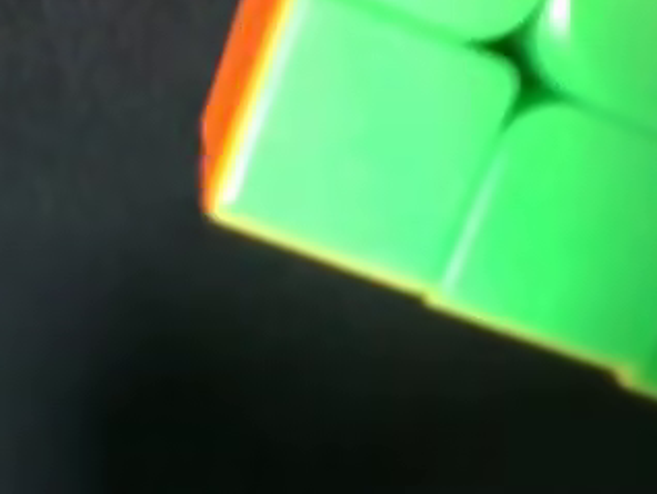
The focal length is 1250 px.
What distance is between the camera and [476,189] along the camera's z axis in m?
0.098

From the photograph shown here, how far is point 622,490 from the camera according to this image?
0.165 meters

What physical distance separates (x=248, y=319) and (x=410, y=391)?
0.075ft

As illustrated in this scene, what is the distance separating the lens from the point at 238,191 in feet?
0.319

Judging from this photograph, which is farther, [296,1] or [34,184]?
[34,184]

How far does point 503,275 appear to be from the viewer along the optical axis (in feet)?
0.329

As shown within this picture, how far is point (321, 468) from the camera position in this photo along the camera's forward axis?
0.161 metres

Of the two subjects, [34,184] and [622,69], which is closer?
[622,69]

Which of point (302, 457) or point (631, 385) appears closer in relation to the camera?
point (631, 385)

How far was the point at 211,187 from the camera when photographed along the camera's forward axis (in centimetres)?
10.0

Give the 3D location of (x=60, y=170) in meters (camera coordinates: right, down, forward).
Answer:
(-0.031, -0.009, 0.149)

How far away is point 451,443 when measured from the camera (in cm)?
16.1

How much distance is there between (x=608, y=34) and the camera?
0.096 meters

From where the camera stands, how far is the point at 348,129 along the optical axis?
0.097 m

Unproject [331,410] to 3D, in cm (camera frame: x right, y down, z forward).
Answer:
(0.0, 2.1, 15.9)

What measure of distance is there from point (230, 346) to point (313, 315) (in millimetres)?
11

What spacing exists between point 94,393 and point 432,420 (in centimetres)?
4.3

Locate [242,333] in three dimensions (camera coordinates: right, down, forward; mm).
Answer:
(-11, 11, 155)
